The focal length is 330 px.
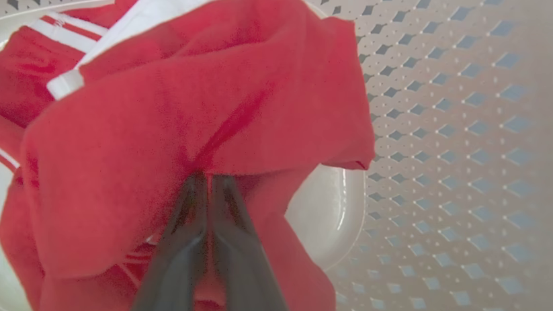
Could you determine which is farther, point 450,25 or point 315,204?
point 315,204

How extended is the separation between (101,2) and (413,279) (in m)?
0.239

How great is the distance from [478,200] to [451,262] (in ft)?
0.110

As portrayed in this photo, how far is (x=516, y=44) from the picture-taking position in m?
0.150

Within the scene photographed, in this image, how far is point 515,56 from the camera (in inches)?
5.97

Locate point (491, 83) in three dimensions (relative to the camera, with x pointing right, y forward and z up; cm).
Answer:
(9.3, 16.2, 3.2)

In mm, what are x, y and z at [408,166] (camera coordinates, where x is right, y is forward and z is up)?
(75, 208, -6)

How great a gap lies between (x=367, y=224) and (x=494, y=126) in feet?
0.322

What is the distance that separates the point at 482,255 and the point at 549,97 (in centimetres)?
7.3

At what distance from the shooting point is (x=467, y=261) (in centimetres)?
17.2

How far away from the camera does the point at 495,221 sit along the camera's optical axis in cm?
16.5

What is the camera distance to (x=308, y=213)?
236 mm

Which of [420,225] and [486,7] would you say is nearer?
[486,7]

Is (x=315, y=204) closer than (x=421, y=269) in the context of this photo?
No

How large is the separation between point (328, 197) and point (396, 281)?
0.218ft

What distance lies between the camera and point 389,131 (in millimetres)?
217

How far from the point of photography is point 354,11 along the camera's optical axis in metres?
0.206

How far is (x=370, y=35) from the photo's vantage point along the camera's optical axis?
20.8 centimetres

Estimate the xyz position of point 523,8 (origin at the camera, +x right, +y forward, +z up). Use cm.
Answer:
(9.5, 14.4, 5.7)

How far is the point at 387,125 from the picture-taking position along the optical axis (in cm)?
21.8

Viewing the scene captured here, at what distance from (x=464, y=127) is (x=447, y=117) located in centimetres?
1.0
